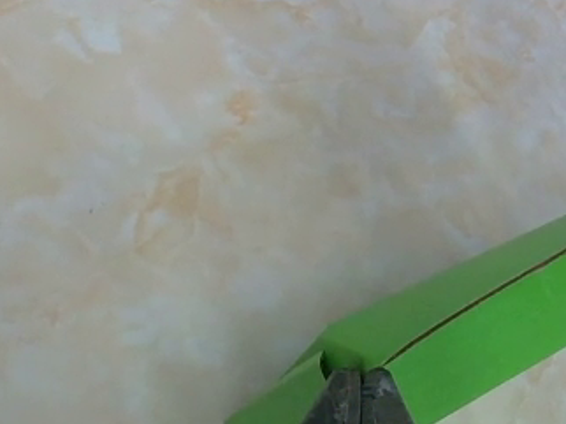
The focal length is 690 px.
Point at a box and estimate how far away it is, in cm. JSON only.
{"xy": [489, 324], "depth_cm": 17.4}
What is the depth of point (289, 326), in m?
0.242
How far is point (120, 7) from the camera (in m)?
0.259
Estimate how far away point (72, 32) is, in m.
0.247
